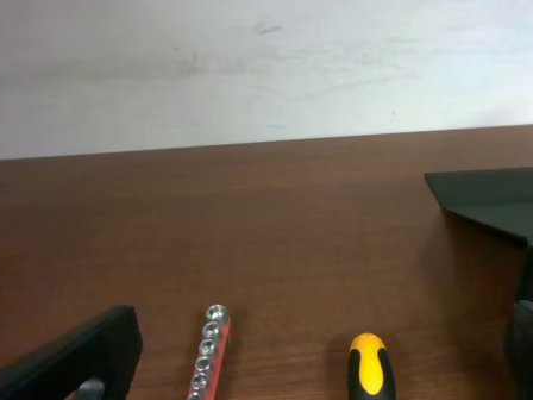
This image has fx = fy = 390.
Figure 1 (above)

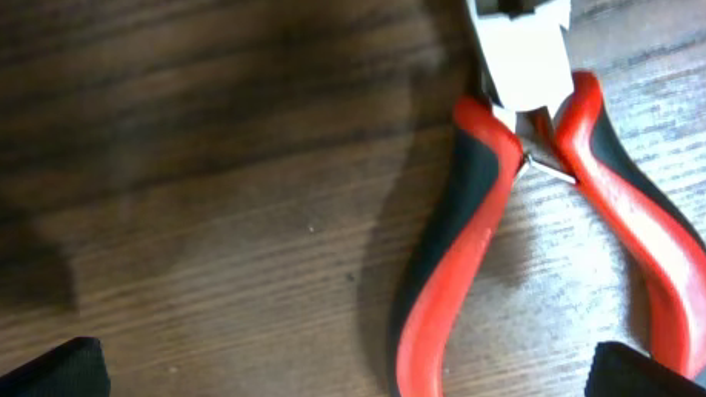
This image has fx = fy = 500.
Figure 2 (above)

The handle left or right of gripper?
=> Right.
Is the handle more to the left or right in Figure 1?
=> Right.
